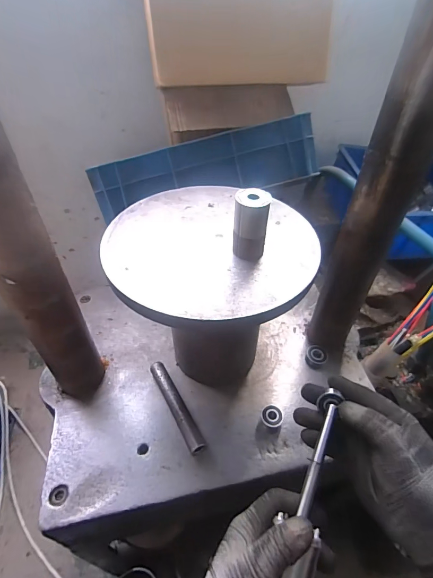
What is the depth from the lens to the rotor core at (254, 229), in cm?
36.2
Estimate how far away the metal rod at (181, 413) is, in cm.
45.5
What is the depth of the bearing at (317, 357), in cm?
52.9
